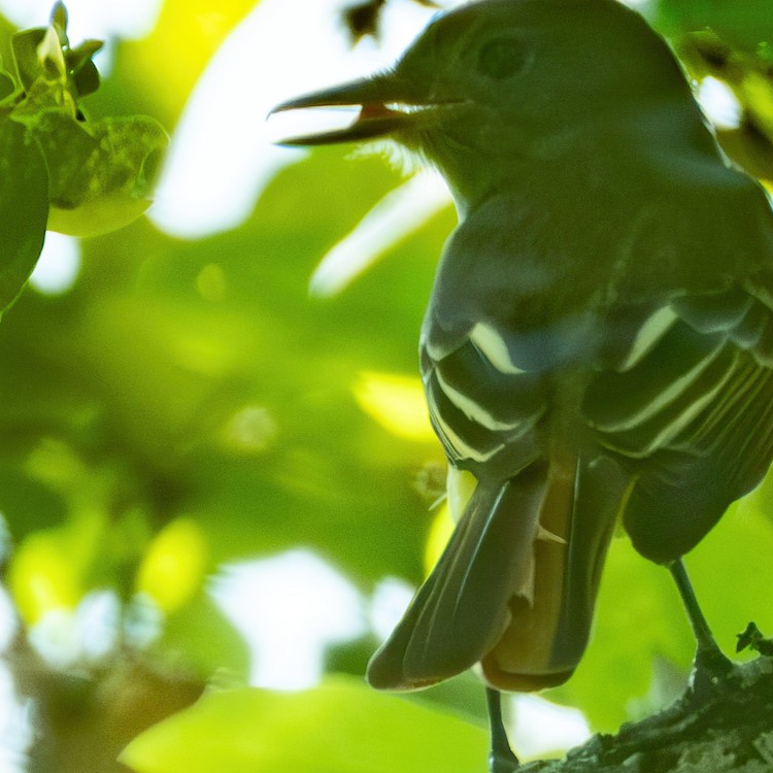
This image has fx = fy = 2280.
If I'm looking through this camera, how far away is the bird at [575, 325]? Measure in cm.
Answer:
approx. 47.7 centimetres
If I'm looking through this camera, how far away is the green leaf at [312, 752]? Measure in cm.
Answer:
approx. 46.7 centimetres
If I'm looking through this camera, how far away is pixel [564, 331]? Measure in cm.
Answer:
approx. 47.8 centimetres
